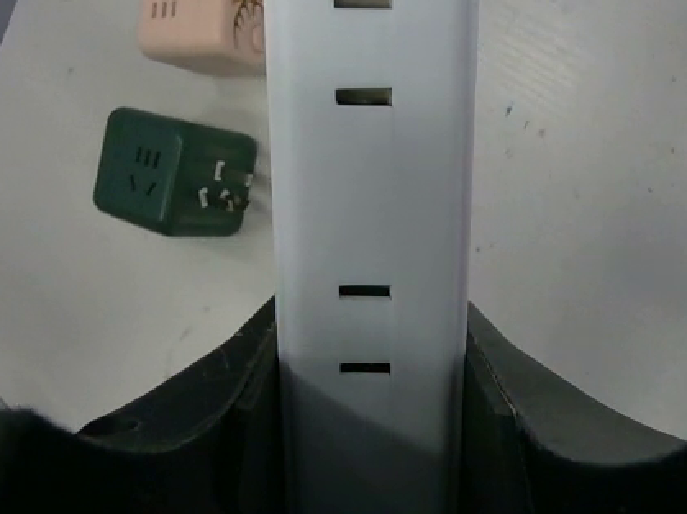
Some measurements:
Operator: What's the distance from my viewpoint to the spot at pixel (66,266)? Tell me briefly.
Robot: The distance from the camera to the spot at pixel (66,266) is 17.2 inches.
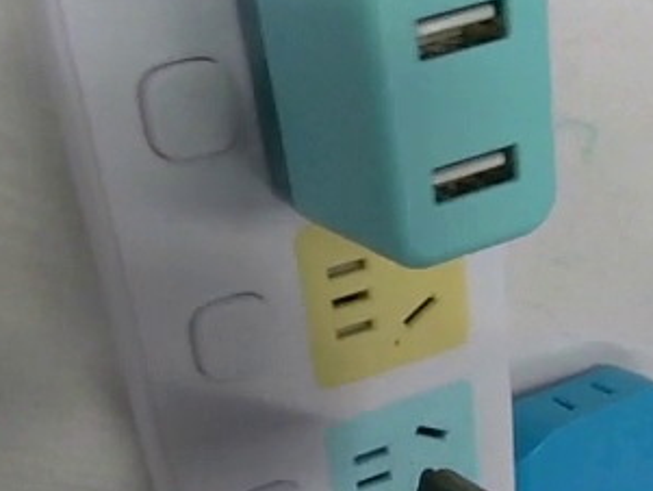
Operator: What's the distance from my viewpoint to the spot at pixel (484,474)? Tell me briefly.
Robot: The distance from the camera to the spot at pixel (484,474) is 7.4 inches.
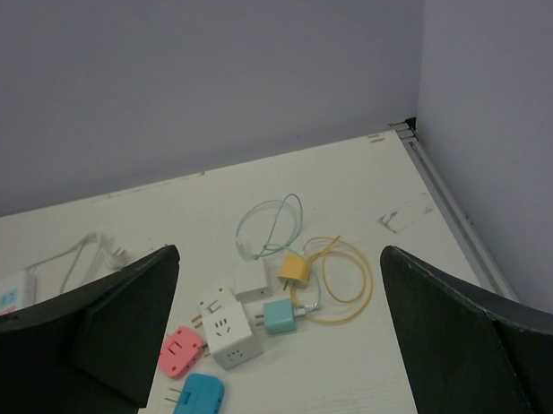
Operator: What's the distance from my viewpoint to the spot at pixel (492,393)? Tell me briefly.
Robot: The distance from the camera to the spot at pixel (492,393) is 2.8 inches.
